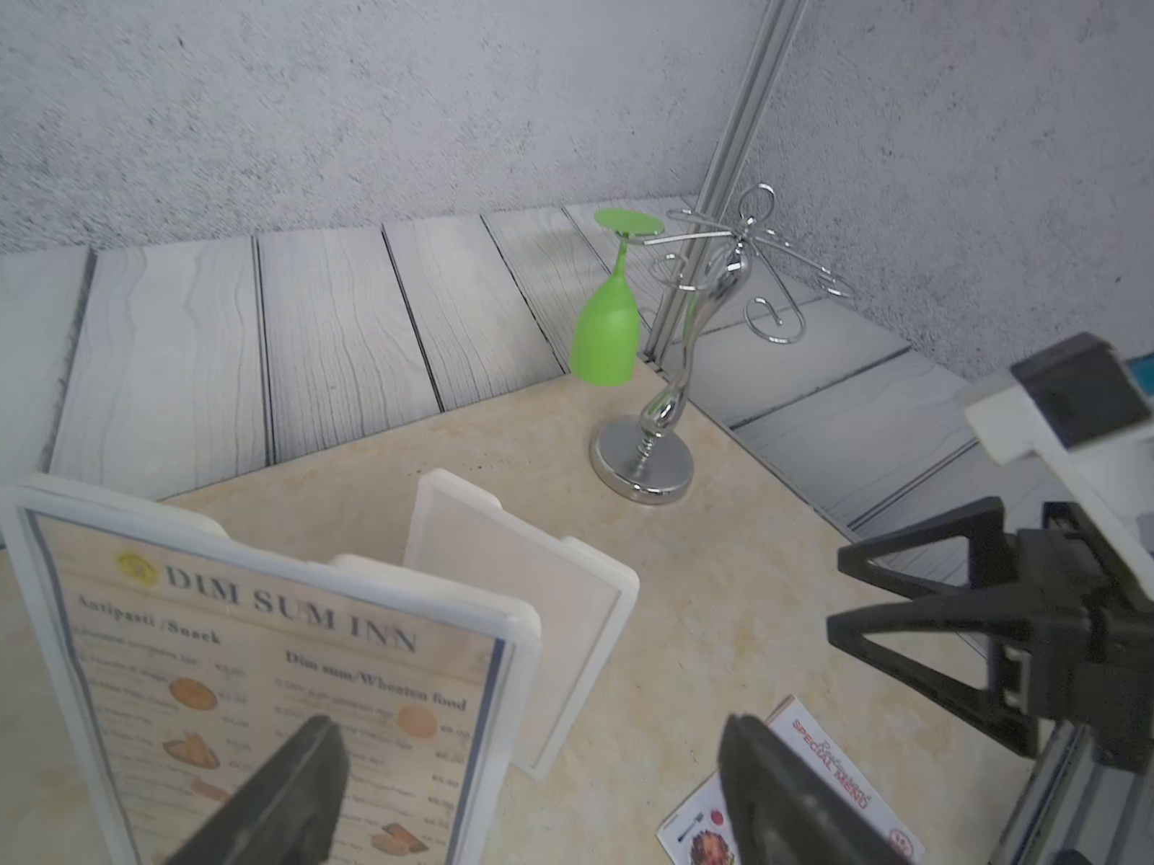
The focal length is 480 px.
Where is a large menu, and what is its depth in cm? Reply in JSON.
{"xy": [273, 675], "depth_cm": 20.8}
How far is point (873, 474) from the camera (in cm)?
67.8
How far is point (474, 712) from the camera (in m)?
0.204
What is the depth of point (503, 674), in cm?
19.4
